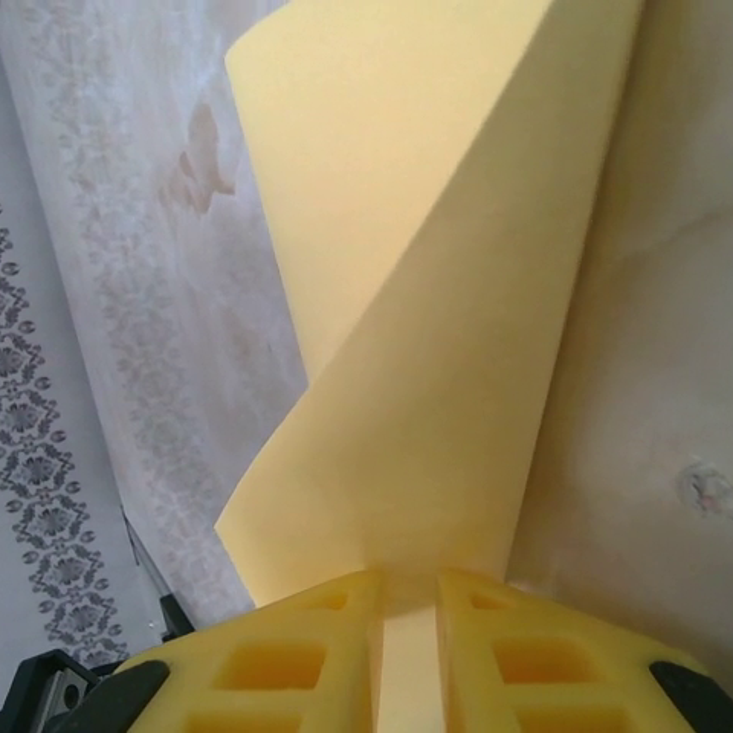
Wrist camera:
Q1. How far is the paper at x=426, y=136 from the end effector fingertips? I need it in mm.
A1. 68 mm

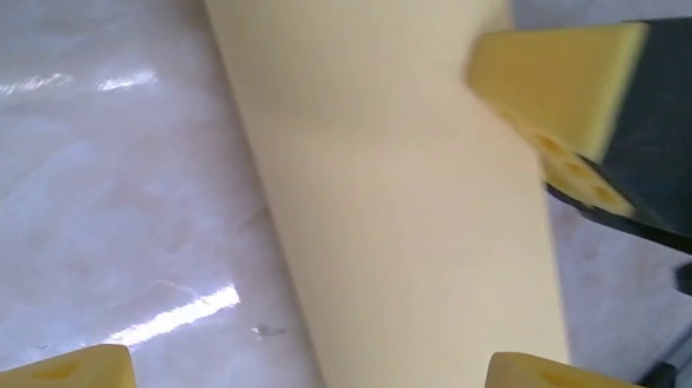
Q2. How far is the pale paper at x=348, y=10 from the end effector fingertips? I need it in mm.
A2. 88 mm

